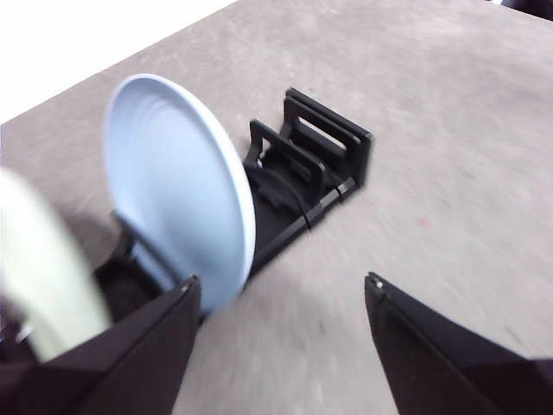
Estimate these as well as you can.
Compared with the fingertips, the blue plate at [177, 215] sits off to the side by 92 mm to the left.
